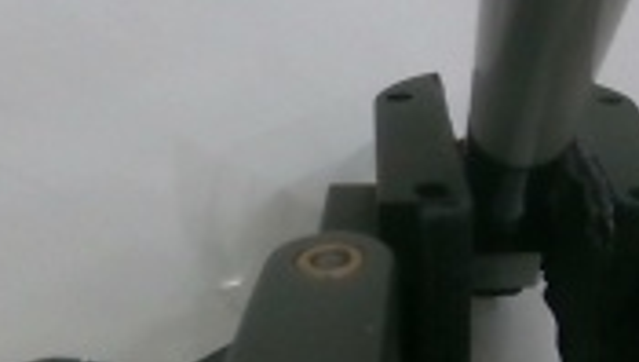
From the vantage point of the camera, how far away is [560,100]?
0.266ft

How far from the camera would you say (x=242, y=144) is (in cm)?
11.1

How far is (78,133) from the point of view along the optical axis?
10.5 cm

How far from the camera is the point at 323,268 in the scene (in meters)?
0.08

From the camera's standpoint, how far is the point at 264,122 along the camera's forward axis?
112mm

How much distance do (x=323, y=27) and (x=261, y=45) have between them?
1.0 centimetres

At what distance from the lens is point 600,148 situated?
9.1cm

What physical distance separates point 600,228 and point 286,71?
5.2 cm

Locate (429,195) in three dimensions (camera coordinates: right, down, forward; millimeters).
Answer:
(12, 2, 87)

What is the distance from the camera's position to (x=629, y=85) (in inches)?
5.30

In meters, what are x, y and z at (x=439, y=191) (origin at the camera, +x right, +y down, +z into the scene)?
(0.013, 0.001, 0.087)

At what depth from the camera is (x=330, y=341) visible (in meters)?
0.07

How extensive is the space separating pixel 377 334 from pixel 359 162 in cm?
4.9

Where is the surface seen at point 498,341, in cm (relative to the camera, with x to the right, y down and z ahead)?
(2.4, 2.2, 10.4)

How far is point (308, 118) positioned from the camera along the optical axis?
4.51 inches

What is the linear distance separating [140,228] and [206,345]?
0.02 metres

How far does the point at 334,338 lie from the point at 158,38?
5.9 cm
